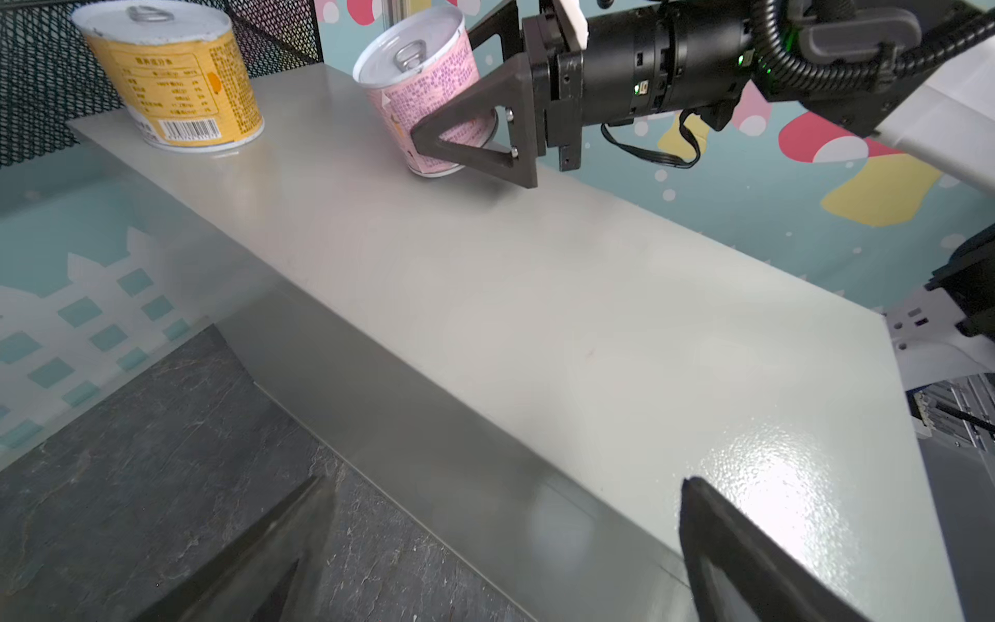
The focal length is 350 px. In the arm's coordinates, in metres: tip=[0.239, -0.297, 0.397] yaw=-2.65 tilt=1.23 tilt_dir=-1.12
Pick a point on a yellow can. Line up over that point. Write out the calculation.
Yellow can: at (172, 75)
Going straight down, the gripper lands at: (487, 536)
Error right in the image ~ -0.198 m
Error up in the image ~ 0.206 m
Image right, in the arm's axes = (cos(yaw), sin(yaw)) = (cos(-2.65), sin(-2.65)) = (-0.882, -0.472)
Image up, in the arm's axes = (-sin(yaw), cos(yaw)) = (0.472, -0.882)
Move = error right * image right + error up * image up = -0.198 * (-0.882, -0.472) + 0.206 * (0.472, -0.882) = (0.272, -0.088) m
New position = tip + move = (0.239, -0.297) + (0.272, -0.088) = (0.511, -0.385) m
Length of the move = sqrt(0.272**2 + (-0.088)**2) = 0.286 m
Lined up already (within 0.02 m)? 0.286 >= 0.02, so no
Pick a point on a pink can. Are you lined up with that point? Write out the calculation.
Pink can: at (412, 51)
Going straight down, the gripper lands at: (487, 536)
Error right in the image ~ -0.058 m
Error up in the image ~ 0.218 m
Image right, in the arm's axes = (cos(yaw), sin(yaw)) = (cos(-2.65), sin(-2.65)) = (-0.882, -0.472)
Image up, in the arm's axes = (-sin(yaw), cos(yaw)) = (0.472, -0.882)
Move = error right * image right + error up * image up = -0.058 * (-0.882, -0.472) + 0.218 * (0.472, -0.882) = (0.154, -0.165) m
New position = tip + move = (0.239, -0.297) + (0.154, -0.165) = (0.393, -0.462) m
Length of the move = sqrt(0.154**2 + (-0.165)**2) = 0.226 m
Lined up (within 0.02 m)? 0.226 >= 0.02, so no
